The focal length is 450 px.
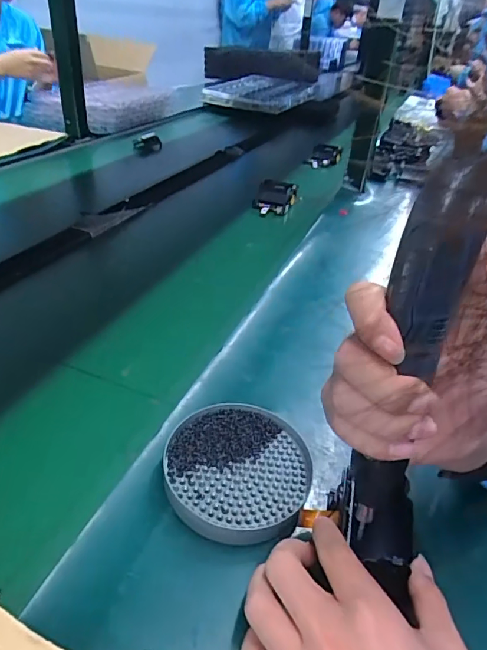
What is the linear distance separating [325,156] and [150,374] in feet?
2.770

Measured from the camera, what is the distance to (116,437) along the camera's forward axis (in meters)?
0.397

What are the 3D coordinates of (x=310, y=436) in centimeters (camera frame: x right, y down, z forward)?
(6.0, 10.0, 40.6)

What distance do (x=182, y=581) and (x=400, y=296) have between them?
0.742 ft

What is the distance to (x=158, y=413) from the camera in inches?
16.60

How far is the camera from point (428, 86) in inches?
75.87

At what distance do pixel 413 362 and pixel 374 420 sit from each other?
37 millimetres

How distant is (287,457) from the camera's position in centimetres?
36.8

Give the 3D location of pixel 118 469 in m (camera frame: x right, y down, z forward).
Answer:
(-0.103, 0.118, 0.372)

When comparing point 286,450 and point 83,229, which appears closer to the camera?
point 286,450

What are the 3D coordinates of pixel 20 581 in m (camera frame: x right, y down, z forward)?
(-0.143, 0.165, 0.291)

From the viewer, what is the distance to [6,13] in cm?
131.0

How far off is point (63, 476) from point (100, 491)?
0.116 ft

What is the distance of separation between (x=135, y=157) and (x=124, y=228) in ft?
1.252

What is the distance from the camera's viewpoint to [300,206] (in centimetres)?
86.5

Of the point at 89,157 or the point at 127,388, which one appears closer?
the point at 127,388

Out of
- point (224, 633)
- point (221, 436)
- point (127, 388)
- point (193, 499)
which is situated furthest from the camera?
point (127, 388)

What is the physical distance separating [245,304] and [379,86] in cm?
247.6

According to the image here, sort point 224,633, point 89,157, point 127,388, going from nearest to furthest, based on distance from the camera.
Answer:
point 224,633 < point 127,388 < point 89,157

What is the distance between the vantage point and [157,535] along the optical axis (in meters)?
0.313

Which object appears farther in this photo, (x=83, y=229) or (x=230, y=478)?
(x=83, y=229)

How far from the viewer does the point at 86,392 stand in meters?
0.435

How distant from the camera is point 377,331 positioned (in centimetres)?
22.7
